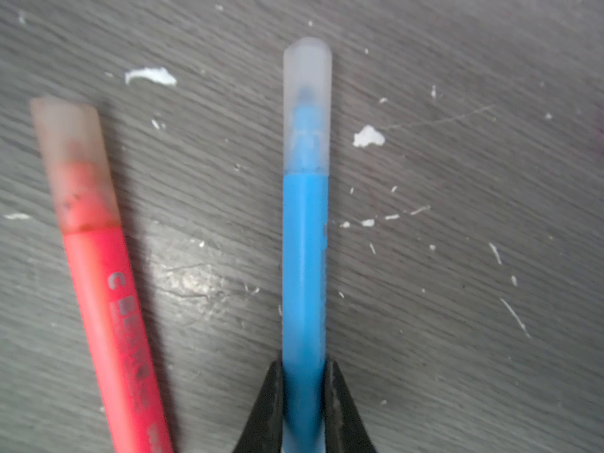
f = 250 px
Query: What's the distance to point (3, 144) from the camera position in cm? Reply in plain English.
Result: The distance from the camera to point (3, 144) comes out to 8.5cm.
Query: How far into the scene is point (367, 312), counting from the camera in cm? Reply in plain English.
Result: The distance between the lens and point (367, 312) is 9.7cm.
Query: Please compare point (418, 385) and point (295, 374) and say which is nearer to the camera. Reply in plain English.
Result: Comparing how far point (418, 385) and point (295, 374) are from the camera, the nearer is point (295, 374).
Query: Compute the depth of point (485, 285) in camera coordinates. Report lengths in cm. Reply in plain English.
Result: The image puts point (485, 285) at a depth of 9.8cm.
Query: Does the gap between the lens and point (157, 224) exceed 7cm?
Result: Yes
